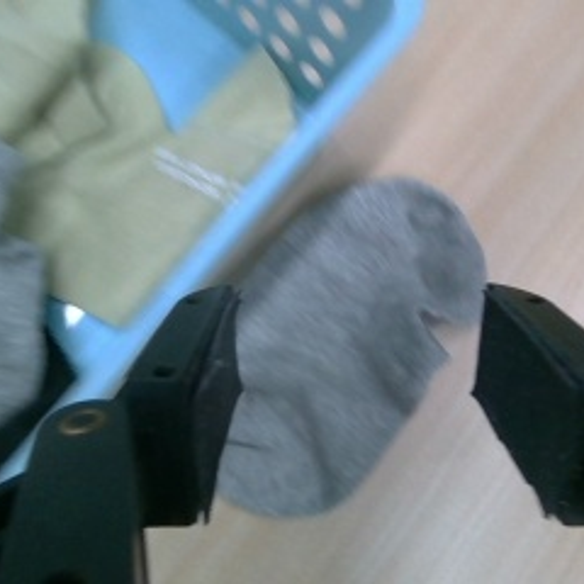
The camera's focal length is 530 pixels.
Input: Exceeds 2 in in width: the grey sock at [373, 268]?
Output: Yep.
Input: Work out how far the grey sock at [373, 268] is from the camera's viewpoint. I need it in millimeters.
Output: 210 mm from the camera.
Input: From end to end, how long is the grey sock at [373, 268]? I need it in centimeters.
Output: Looks like 13.9 cm.
